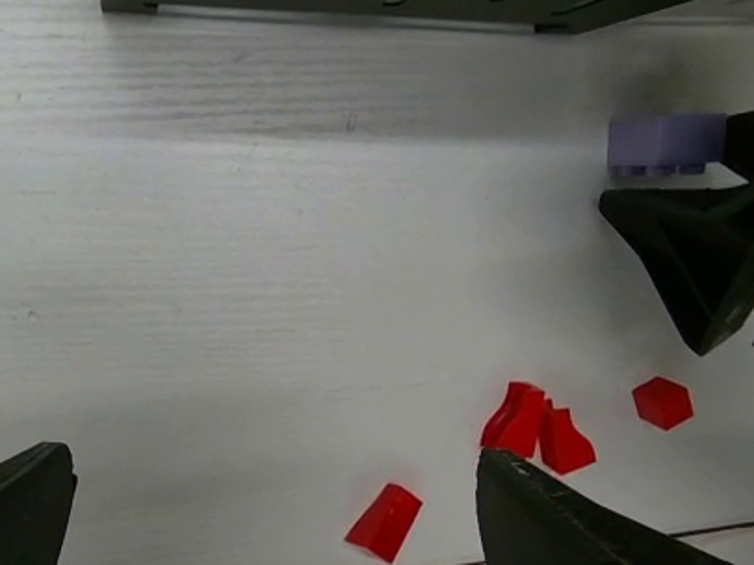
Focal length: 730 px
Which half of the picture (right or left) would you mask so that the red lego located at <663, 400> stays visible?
Left.
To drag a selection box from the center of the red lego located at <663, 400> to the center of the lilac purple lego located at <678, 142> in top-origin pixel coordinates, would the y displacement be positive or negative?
Negative.
